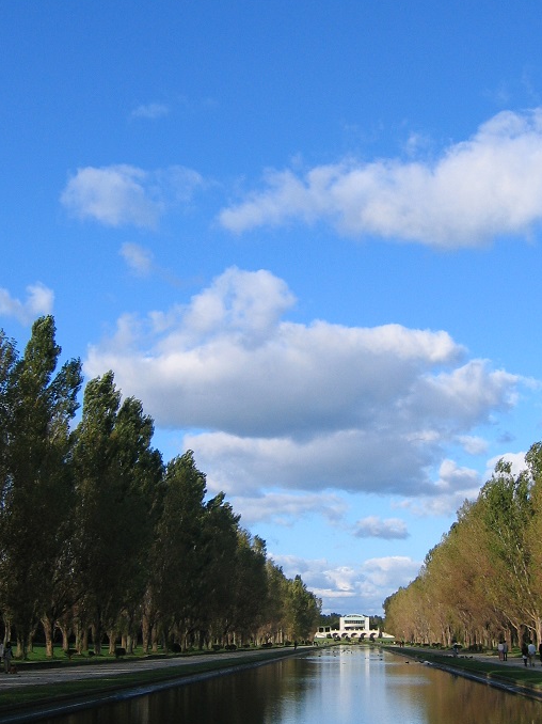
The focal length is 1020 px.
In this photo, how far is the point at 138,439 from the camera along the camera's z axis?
61.6m

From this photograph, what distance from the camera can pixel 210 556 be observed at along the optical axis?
73.5 m

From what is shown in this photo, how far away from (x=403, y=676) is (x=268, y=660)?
2332cm

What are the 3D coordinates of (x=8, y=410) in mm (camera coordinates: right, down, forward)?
(-11119, 2076, 43696)

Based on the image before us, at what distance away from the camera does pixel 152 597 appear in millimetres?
65133

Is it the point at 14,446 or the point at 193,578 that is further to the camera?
the point at 193,578

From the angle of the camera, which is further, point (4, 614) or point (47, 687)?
point (4, 614)

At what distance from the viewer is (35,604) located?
143 feet

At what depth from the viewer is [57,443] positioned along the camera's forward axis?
49.2m

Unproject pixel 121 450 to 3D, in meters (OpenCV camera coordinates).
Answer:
(-8.51, 5.03, 58.31)

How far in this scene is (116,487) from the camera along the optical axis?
173ft

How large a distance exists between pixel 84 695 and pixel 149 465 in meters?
36.5

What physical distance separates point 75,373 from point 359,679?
21069mm

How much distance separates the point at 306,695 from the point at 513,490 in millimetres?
41092

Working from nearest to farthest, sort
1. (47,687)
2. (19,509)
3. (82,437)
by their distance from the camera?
(47,687) < (19,509) < (82,437)

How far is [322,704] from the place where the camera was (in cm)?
2636

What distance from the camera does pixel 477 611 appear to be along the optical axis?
77.0m

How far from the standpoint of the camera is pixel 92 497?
5044 cm

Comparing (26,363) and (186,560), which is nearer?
(26,363)

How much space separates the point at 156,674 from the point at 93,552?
14.3 m

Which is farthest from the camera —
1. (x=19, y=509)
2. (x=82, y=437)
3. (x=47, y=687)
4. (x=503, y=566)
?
(x=503, y=566)

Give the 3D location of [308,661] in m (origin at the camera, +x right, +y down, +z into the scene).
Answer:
(2.55, 20.23, 68.15)

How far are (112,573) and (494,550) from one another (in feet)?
89.5
